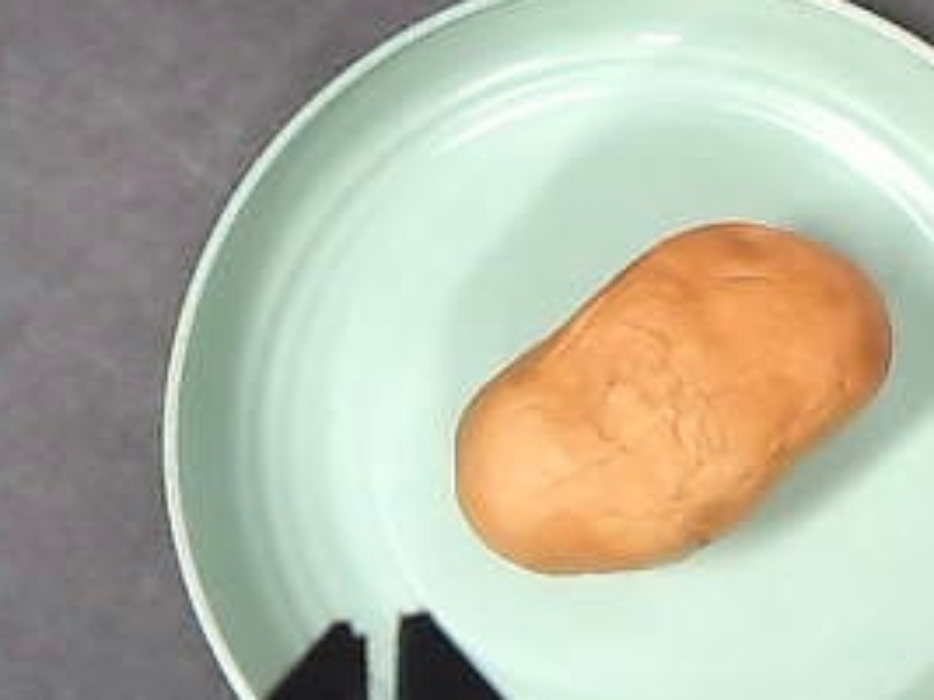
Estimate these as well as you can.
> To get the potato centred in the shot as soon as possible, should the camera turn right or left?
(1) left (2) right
2
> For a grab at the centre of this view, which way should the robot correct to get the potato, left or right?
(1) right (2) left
1
